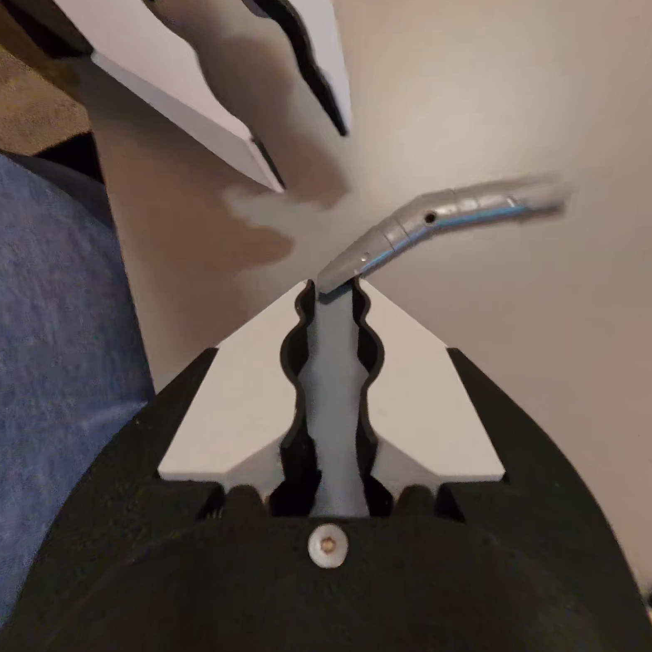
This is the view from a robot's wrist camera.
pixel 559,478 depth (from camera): 6.3cm
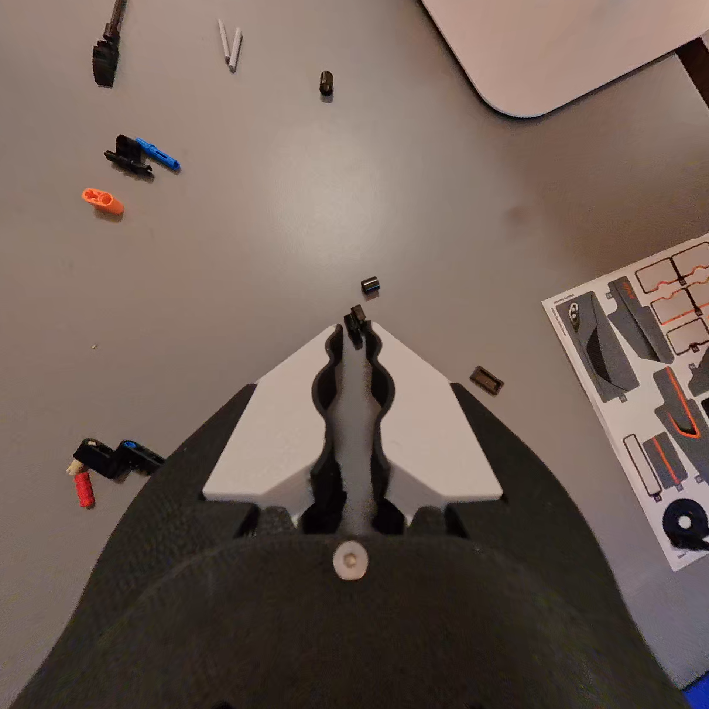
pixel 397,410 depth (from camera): 8.5cm
